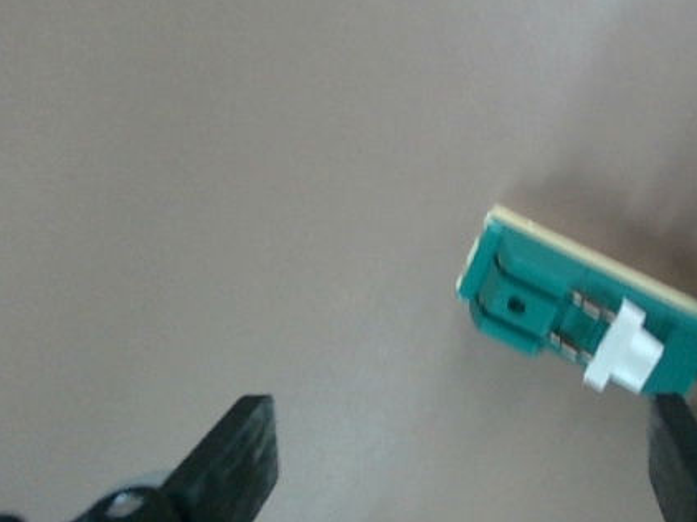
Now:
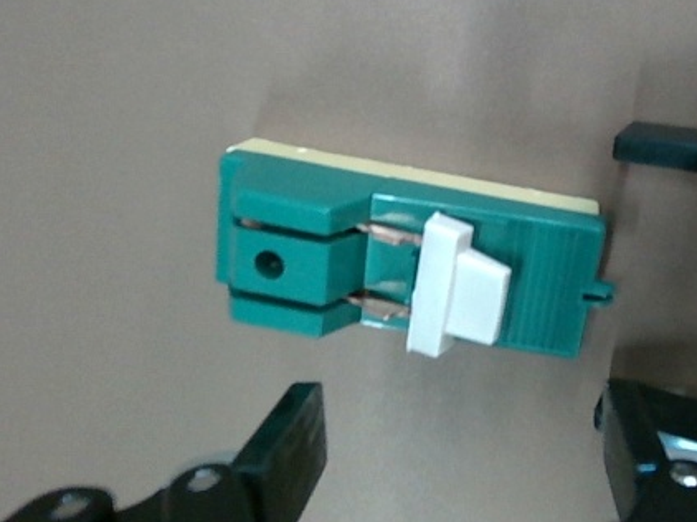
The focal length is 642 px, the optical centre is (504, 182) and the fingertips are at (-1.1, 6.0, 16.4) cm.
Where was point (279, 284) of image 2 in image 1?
[519, 319]
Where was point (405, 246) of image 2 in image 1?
[595, 312]
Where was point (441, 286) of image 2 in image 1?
[618, 348]
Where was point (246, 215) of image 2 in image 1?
[513, 273]
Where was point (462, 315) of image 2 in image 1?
[625, 369]
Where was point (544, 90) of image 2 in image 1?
out of view
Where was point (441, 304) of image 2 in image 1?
[614, 359]
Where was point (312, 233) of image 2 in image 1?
[550, 294]
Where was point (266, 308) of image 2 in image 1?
[505, 330]
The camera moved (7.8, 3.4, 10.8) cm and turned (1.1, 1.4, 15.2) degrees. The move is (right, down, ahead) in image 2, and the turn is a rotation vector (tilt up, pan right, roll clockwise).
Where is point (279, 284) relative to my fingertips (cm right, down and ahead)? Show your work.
In image 1: (519, 319)
Lens distortion: small
With the camera's turn undone = (519, 319) rotated by (-1.1, -1.4, -15.2) degrees = (541, 325)
Parallax in x = 541 − 279 = 262 px
Pixels from centre = 541 − 504 = 37 px
Depth = (focal length × move right − pixels from centre × move ahead) / parallax = (642 × 7.8 − 37 × 10.8) / 262 = (5007.6 − 399.6) / 262 = 4608 / 262 = 17.6 cm
Right of the camera = (x − centre x) × depth / focal length = (279 − 504) × 17.6 / 642 = -6.2 cm
Down from the camera = (y − centre y) × depth / focal length = (284 − 182) × 17.6 / 642 = 2.8 cm
Offset = (right, down, depth) − fingertips = (-6.2, 2.8, 17.6) − (-1.1, 6.0, 16.4) = (-5.1, -3.2, 1.2) cm
Between the fingers? no
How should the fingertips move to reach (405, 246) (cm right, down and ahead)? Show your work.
In image 1: (595, 312)
Lens distortion: small
With the camera's turn undone = (595, 312) rotated by (-1.1, -1.4, -15.2) degrees = (612, 298)
Parallax in x = 612 − 405 = 207 px
Pixels from centre = 612 − 504 = 108 px
Depth = (focal length × move right − pixels from centre × move ahead) / parallax = (642 × 7.8 − 108 × 10.8) / 207 = (5007.6 − 1166.4) / 207 = 3841.2 / 207 = 18.6 cm
Right of the camera = (x − centre x) × depth / focal length = (405 − 504) × 18.6 / 642 = -2.9 cm
Down from the camera = (y − centre y) × depth / focal length = (246 − 182) × 18.6 / 642 = 1.9 cm
Offset = (right, down, depth) − fingertips = (-2.9, 1.9, 18.6) − (-1.1, 6.0, 16.4) = (-1.8, -4.1, 2.2) cm
Between the fingers? no
